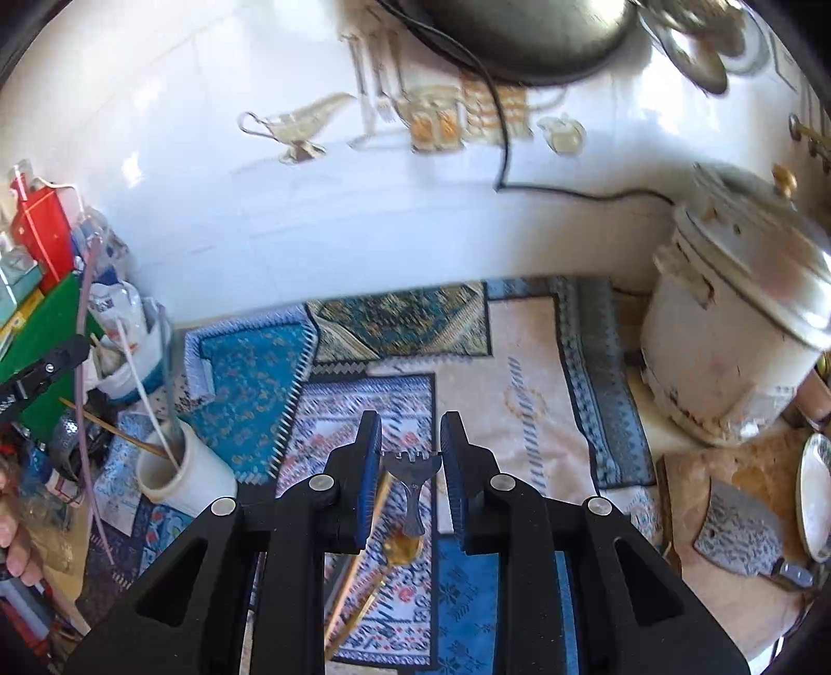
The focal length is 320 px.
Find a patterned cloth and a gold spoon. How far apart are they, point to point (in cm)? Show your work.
Patterned cloth: pixel (445, 320), depth ≈ 43.2 cm
Gold spoon: pixel (402, 549), depth ≈ 24.8 cm
Difference in the image plane ≈ 22.6 cm
Depth difference = 43.2 − 24.8 = 18.4 cm
Straight-line distance = √(difference in the image plane² + depth difference²) = √(22.6² + 18.4²) = 29.1 cm
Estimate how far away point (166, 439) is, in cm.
26.7
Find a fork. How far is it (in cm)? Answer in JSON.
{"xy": [414, 472], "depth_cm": 12.8}
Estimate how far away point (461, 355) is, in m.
0.41
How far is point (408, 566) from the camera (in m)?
0.24
